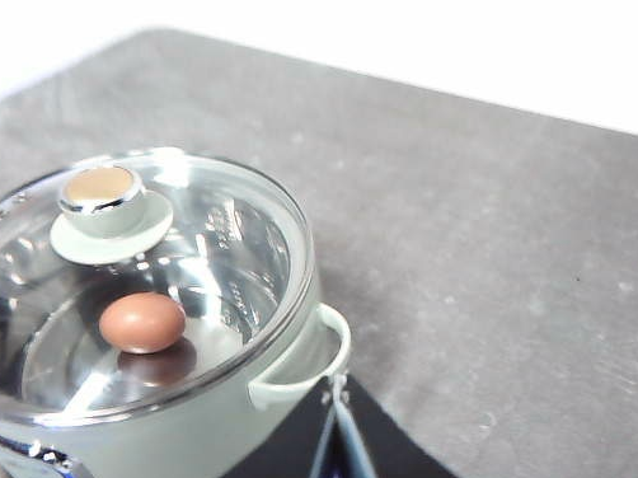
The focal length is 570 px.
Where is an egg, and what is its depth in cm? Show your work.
Position in the image: (144, 322)
Edges: (99, 322), (184, 322)
Size in pixels = 184 - 99 = 85 px
Physical size: about 5.7 cm
Distance from the camera = focal length * physical size / size in pixels = 570 * 5.7 / 85 = 38.2 cm
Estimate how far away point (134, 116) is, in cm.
77.4
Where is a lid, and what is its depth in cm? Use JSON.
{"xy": [14, 345], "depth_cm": 39.9}
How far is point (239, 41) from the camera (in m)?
0.941
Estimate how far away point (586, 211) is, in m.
0.596
